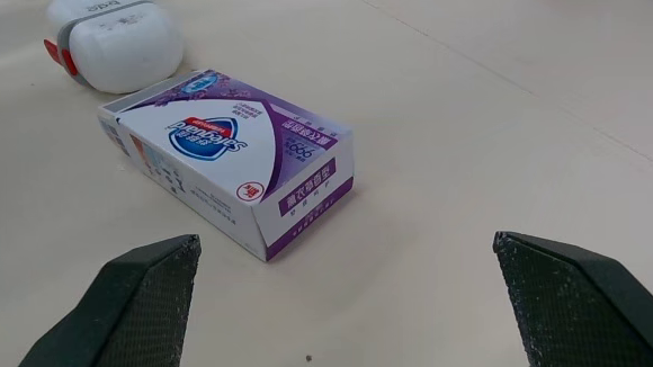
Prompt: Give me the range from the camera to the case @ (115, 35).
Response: 24.9 cm.

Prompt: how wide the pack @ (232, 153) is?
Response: 6.4 cm.

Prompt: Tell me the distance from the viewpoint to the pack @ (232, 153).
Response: 18.0 cm.

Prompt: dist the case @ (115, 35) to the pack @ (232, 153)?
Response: 13.2 cm.

